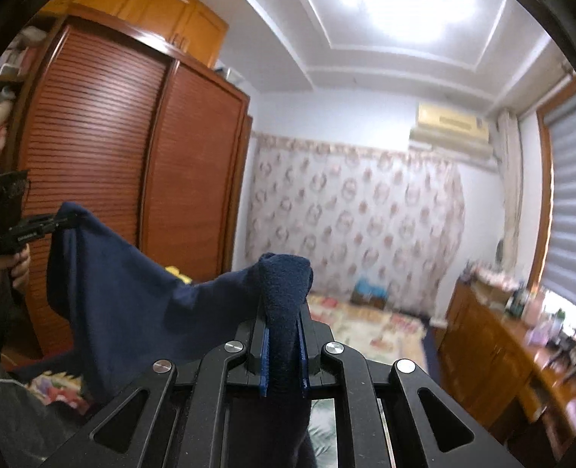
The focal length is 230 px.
[request] distance from camera to the surface at (248, 250) (meters)? Digits only.
[reply] 2.62
[request] what's the real distance the surface at (342, 156) to the surface at (147, 210)
(in meters) Digits only.
[reply] 1.82
[request] How much is the distance from the surface at (402, 343) to the surface at (183, 360) (meters)? Digits only.
[reply] 1.35
[request] Compute the depth of the surface at (276, 71) in camera coordinates. (in meters) Digits only.
[reply] 1.92
[request] What distance separates the surface at (276, 71) from the surface at (248, 250) (meters)? Digits only.
[reply] 1.97
